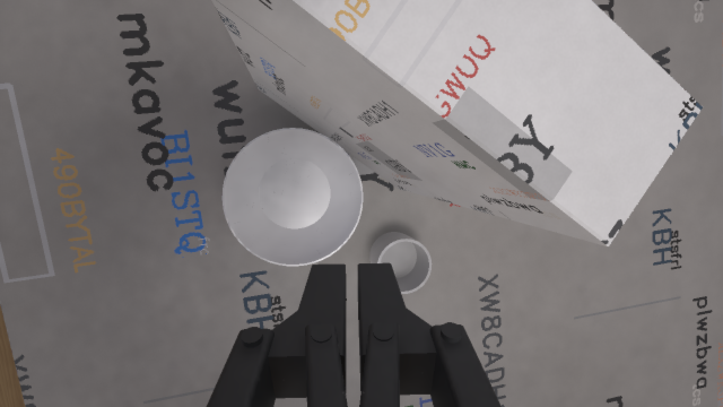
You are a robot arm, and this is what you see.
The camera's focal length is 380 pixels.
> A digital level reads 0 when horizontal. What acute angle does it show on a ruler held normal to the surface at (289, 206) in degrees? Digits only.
90
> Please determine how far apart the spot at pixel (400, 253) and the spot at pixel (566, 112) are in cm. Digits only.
23.5
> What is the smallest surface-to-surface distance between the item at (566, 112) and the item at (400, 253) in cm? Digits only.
3.6
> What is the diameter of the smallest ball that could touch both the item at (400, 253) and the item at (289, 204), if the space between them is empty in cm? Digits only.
2.9
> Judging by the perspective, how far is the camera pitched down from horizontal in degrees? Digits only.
78
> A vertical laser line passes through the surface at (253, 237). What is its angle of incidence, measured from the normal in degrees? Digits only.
66
